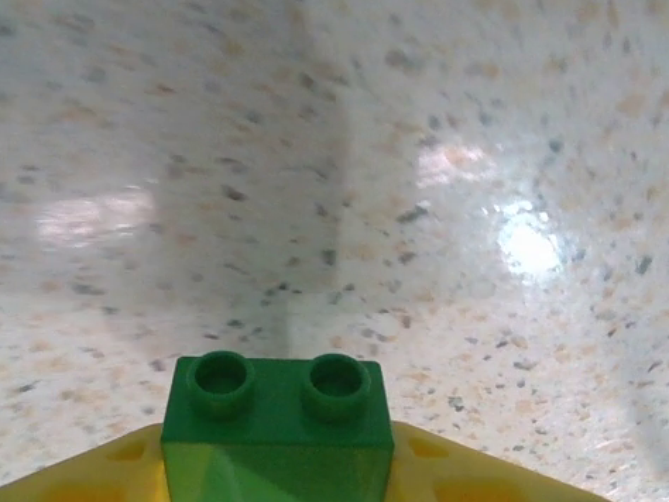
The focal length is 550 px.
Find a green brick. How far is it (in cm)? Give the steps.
Location: (277, 450)
Opposite edges: (163, 461), (389, 466)
Apparent size = sqrt((389 - 163)^2 + (466 - 461)^2) = 226 px
Real size ≈ 3.2 cm
Distance = focal length * real size / apparent size = 550 * 3.2 / 226 = 7.8 cm
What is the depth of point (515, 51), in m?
0.09
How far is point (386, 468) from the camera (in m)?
0.08
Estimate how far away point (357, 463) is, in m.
0.08
